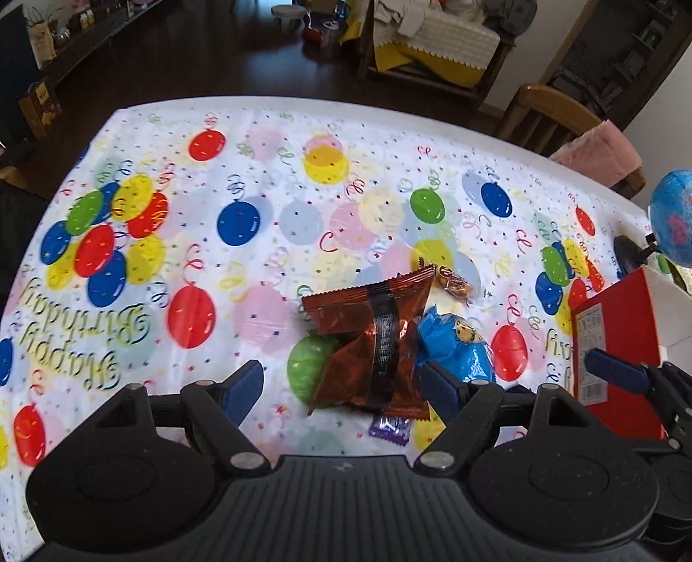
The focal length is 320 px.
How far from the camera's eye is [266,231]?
25.5 cm

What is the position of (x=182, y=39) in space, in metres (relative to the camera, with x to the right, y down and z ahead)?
(-1.161, -1.809, 1.612)

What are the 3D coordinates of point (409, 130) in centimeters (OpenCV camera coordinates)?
(8.0, -18.7, 34.6)

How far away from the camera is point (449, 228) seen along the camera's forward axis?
11.53 inches

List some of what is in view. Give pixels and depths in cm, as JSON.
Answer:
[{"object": "copper-brown foil packet", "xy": [372, 342], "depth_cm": 17.6}, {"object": "balloon tablecloth", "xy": [260, 208], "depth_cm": 26.3}, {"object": "purple wrapper", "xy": [389, 428], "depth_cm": 20.8}]

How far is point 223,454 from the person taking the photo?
2.41 inches

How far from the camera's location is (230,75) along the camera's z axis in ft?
4.794

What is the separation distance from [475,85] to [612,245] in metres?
1.652

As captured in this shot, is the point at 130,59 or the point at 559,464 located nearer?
the point at 559,464

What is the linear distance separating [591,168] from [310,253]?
30.76 inches

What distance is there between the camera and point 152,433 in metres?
0.061

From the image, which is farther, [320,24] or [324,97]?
[320,24]

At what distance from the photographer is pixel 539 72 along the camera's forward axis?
54.32 inches

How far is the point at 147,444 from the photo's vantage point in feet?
0.188

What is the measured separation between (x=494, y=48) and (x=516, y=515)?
1.916m

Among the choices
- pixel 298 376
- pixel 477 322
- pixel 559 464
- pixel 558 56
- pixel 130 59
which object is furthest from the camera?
pixel 130 59

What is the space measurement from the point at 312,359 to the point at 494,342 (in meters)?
0.152

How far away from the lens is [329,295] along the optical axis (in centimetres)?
20.3
